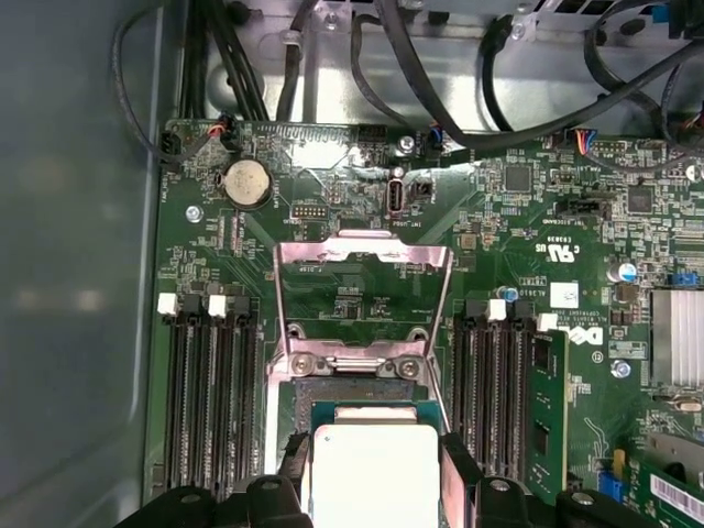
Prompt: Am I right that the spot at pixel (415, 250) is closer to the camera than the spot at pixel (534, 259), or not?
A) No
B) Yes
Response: B

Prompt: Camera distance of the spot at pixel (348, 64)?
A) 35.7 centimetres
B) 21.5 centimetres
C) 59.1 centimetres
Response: B

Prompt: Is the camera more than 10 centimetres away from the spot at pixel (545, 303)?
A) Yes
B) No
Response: A

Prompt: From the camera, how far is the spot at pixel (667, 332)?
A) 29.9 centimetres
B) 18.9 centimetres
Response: B

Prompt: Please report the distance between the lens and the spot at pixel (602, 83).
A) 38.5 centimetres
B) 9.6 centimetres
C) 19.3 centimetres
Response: C

